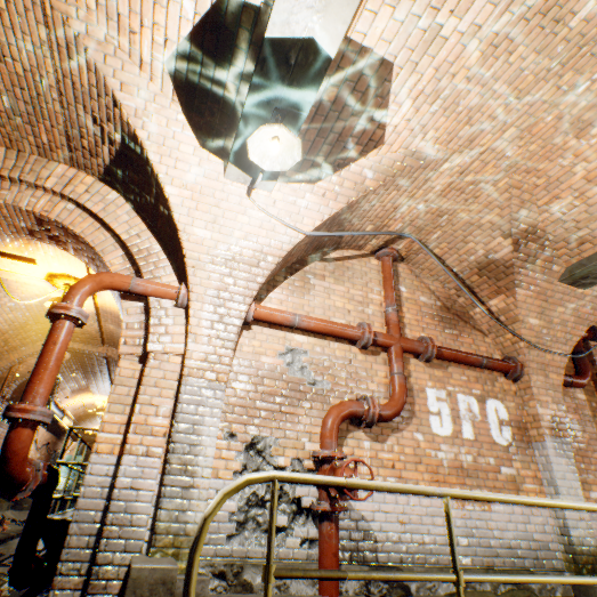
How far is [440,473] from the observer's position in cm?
466

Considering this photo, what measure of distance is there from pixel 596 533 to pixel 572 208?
14.3 feet

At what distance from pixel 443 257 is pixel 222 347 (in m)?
3.74

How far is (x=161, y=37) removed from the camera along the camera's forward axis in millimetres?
3089

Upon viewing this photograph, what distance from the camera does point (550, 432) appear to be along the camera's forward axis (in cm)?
538

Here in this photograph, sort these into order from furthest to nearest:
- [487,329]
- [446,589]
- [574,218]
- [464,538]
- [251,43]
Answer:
1. [487,329]
2. [574,218]
3. [464,538]
4. [446,589]
5. [251,43]

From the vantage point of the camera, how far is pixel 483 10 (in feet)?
9.62

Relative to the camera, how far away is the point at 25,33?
3.21 meters

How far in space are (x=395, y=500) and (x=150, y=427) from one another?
287 centimetres

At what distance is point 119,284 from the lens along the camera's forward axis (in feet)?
13.0

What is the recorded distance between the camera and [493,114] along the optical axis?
381cm

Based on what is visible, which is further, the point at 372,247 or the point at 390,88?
the point at 372,247

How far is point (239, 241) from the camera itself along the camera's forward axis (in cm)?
427

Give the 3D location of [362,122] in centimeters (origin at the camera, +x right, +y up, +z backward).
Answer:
(64, 178, -371)

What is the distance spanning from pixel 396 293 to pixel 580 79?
3.18 meters

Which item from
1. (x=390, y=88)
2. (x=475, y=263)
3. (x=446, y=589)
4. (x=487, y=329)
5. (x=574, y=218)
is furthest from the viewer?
(x=487, y=329)

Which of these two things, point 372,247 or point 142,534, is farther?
point 372,247

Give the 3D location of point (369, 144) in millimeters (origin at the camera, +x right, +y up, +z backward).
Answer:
(756, 1674, -3988)

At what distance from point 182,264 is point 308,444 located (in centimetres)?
256

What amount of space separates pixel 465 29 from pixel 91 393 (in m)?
16.7

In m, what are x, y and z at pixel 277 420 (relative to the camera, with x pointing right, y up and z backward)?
(-0.25, -1.39, -4.16)

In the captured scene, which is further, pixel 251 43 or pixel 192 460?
pixel 192 460

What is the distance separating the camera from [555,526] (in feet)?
16.2
